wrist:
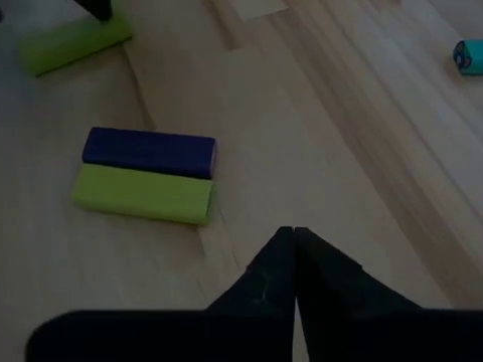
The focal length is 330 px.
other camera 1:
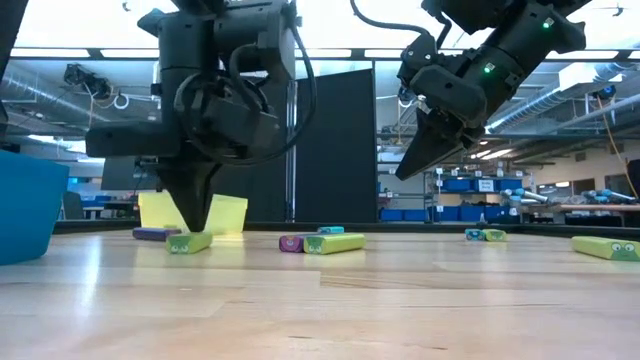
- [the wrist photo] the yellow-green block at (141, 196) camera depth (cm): 17.9
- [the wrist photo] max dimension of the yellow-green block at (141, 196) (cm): 7.5
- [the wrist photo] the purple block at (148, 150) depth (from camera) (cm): 19.1
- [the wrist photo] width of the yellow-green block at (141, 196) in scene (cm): 2.5
